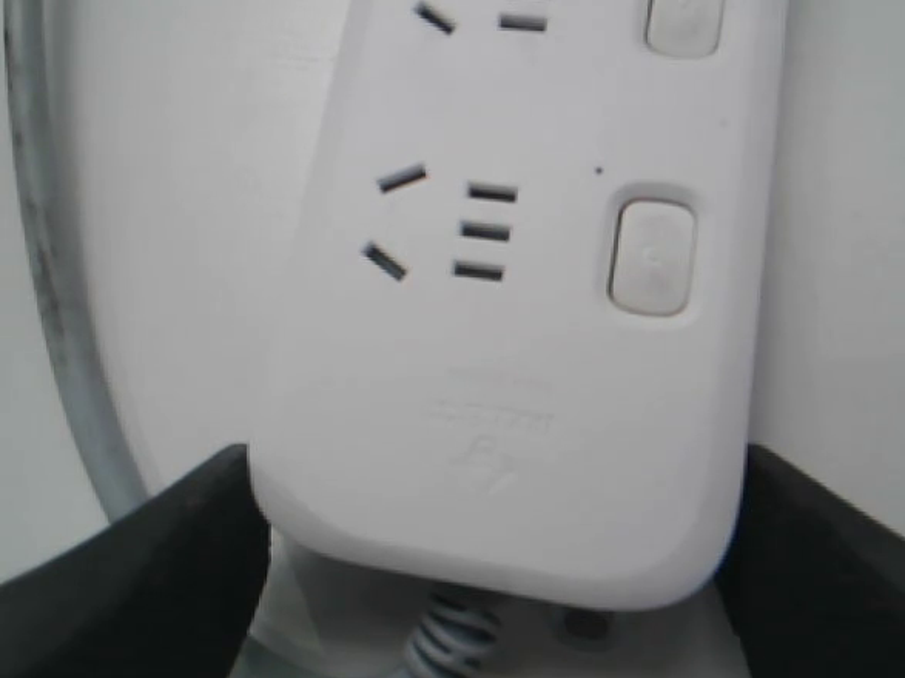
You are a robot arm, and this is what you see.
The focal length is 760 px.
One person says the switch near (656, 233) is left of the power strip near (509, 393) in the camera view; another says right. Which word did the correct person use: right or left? right
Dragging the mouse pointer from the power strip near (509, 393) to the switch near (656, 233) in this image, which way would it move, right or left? right
